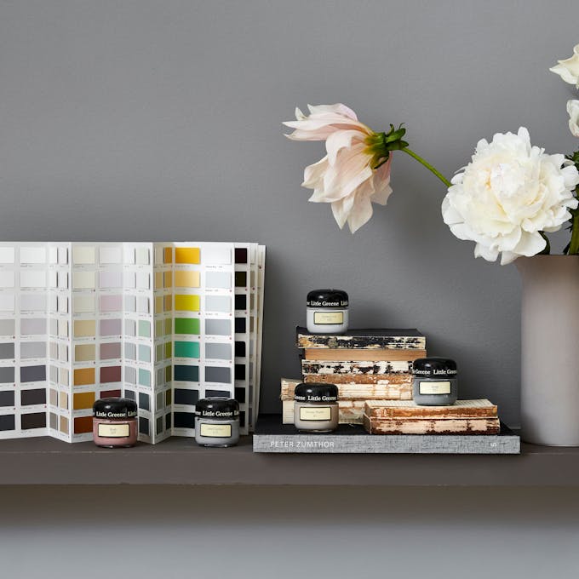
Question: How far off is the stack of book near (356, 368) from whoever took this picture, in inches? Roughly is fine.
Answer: 56

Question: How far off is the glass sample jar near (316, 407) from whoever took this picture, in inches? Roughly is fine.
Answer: 54

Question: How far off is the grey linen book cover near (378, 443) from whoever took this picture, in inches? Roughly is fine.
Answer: 54

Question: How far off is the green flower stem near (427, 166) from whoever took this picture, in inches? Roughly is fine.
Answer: 56

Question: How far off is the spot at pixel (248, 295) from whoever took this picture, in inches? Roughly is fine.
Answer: 57

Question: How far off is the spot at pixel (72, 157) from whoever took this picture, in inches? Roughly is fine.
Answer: 62

